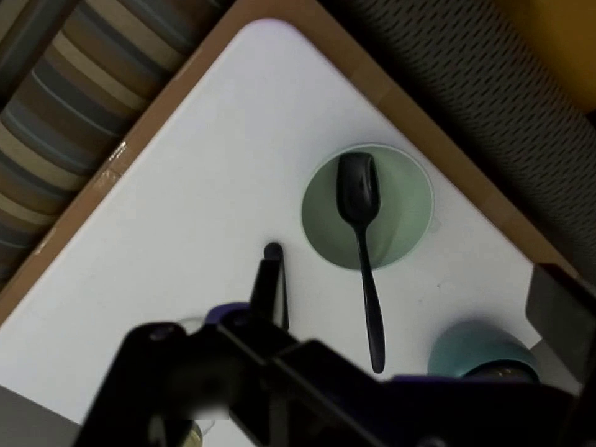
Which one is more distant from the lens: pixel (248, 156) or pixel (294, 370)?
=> pixel (248, 156)
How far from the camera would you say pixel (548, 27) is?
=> 0.616 metres
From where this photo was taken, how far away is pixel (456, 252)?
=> 0.612 metres
